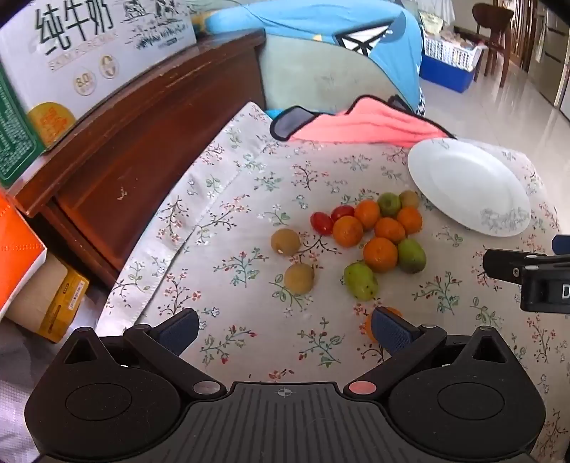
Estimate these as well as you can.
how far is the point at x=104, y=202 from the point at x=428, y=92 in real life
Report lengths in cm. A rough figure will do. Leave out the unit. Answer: 196
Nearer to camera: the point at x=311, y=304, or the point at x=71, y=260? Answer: point at x=311, y=304
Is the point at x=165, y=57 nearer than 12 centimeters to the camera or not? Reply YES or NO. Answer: NO
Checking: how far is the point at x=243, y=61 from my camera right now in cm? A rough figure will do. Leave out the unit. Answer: 38
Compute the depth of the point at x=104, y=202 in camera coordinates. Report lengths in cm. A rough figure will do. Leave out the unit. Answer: 24
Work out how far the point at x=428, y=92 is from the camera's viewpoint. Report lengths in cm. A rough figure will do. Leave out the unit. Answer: 142
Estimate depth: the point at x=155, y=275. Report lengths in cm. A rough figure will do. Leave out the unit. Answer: 27
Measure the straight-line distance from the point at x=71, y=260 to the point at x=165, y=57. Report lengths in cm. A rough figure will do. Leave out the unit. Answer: 34
